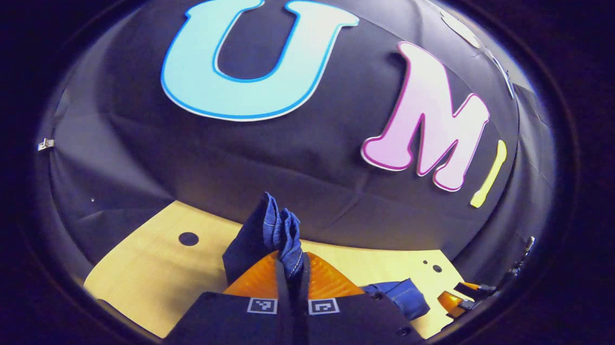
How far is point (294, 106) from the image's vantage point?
24.6cm

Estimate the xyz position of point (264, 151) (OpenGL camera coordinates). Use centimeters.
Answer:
(-7.3, 4.1, -29.0)

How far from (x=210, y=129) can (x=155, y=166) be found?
23.3 centimetres

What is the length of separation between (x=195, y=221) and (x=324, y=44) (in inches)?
21.65

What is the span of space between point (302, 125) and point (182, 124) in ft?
0.75

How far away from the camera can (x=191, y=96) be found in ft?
0.72

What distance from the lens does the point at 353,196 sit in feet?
1.14

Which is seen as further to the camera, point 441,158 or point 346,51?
point 441,158

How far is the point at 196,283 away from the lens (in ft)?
0.76

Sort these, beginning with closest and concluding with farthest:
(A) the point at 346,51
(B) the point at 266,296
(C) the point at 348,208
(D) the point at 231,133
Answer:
(B) the point at 266,296
(A) the point at 346,51
(D) the point at 231,133
(C) the point at 348,208

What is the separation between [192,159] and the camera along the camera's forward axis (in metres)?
0.30

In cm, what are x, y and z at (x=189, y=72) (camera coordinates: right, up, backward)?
(-19.4, 19.6, -19.7)

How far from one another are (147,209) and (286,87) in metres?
0.58

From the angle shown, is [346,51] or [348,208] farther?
[348,208]

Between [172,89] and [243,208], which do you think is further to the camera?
[243,208]

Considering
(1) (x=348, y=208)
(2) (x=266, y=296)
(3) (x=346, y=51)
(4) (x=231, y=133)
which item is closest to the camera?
(2) (x=266, y=296)

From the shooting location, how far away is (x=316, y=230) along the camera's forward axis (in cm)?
42.5

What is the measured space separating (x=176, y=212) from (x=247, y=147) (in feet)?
1.15

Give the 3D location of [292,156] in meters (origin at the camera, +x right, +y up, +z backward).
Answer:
(-0.025, 0.031, -0.295)

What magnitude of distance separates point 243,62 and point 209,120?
127mm

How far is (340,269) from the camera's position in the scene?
1.315 ft

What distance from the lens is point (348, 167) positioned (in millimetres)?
305

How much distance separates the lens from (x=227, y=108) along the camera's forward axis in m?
0.24
